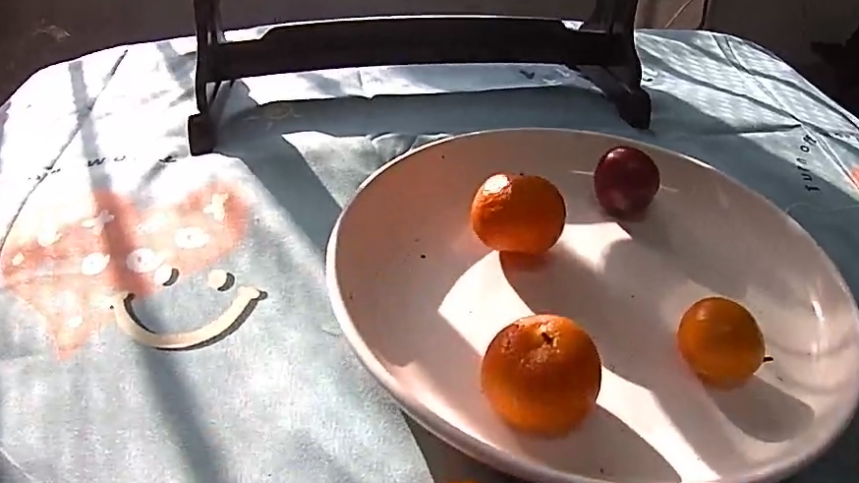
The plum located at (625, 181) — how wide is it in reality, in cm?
3.8 cm

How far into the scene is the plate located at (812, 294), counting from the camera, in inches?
11.5 in

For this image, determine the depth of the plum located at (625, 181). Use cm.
33.4 cm

